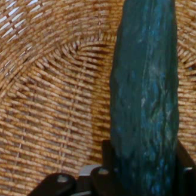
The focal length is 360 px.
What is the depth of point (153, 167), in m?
0.150
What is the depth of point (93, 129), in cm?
23.4
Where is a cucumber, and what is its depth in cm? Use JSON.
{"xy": [146, 92], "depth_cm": 15.0}
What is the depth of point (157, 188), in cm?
15.1
